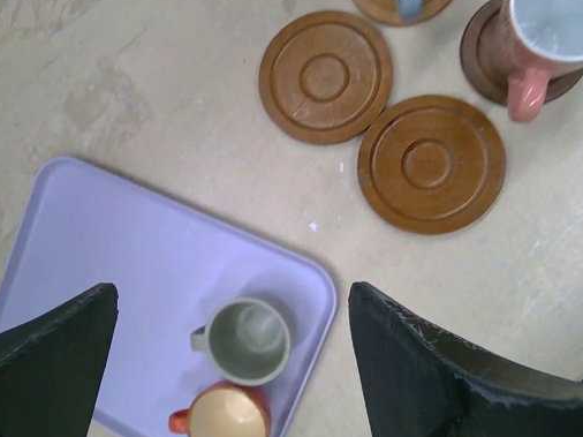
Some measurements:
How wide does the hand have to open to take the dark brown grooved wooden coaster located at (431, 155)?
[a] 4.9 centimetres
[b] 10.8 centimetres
[b]
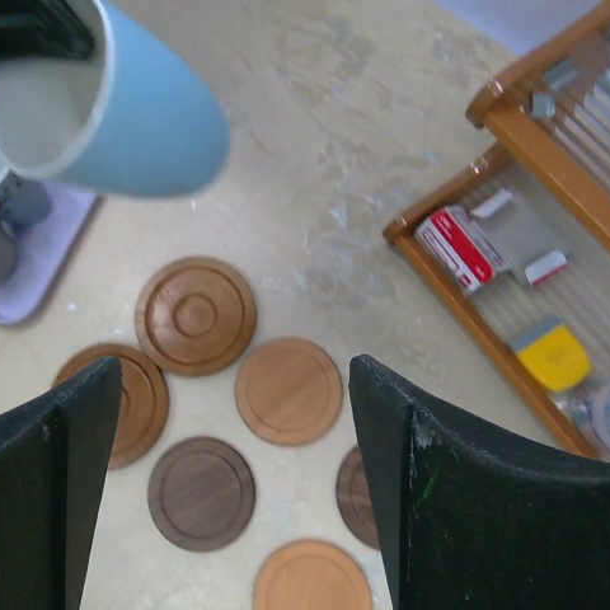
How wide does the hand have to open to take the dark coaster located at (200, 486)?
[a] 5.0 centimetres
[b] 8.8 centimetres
[b]
